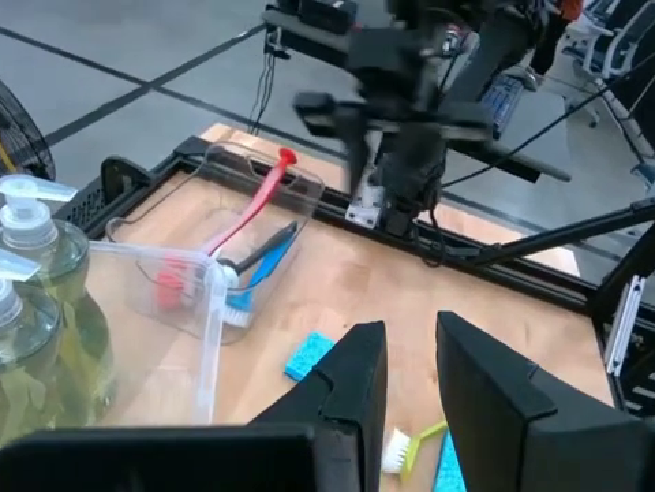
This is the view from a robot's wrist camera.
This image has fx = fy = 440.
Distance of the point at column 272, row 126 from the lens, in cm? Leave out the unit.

255.7

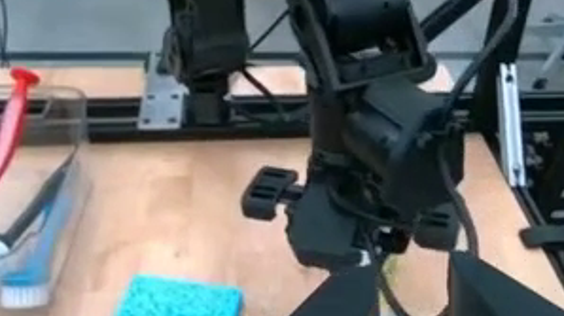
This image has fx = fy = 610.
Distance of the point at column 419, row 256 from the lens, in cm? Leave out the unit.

62.4

